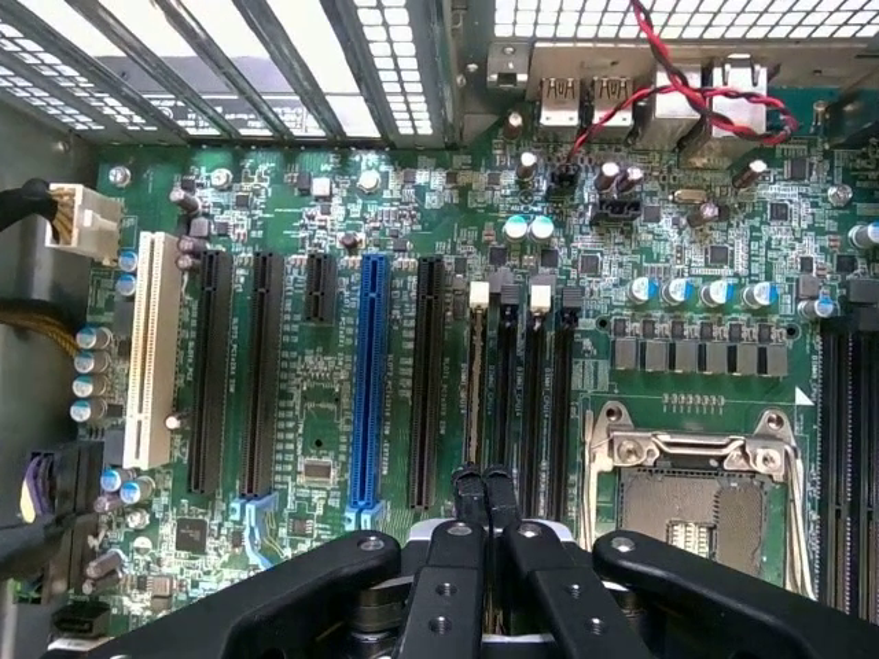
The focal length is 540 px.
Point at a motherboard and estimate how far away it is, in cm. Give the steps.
Position in the image: (344, 326)
Opposite edges: (102, 391), (823, 352)
Size in the image = √((823 − 102)² + (391 − 352)²) = 722 px
True size ≈ 26.7 cm
Distance from the camera = focal length × true size ÷ size in the image = 540 × 26.7 ÷ 722 = 20.0 cm
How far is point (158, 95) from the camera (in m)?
0.17
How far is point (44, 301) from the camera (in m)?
0.19
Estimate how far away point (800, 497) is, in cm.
18.4
